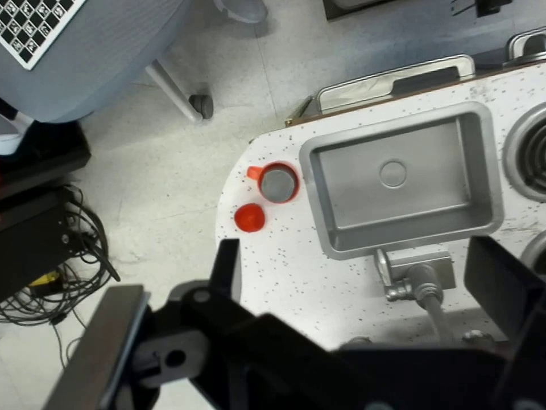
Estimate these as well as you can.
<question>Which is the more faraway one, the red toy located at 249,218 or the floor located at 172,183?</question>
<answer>the floor</answer>
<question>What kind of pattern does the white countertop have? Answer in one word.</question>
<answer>Speckled</answer>
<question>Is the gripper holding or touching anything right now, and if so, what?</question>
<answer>The gripper doesn't appear to be holding anything.</answer>
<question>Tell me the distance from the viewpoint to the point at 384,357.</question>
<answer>9.2 cm</answer>
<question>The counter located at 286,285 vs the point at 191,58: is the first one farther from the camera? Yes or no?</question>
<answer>no</answer>
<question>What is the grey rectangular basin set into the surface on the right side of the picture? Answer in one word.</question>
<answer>Sink</answer>
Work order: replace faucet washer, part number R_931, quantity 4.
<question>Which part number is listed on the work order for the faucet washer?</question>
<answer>Part number R_931</answer>
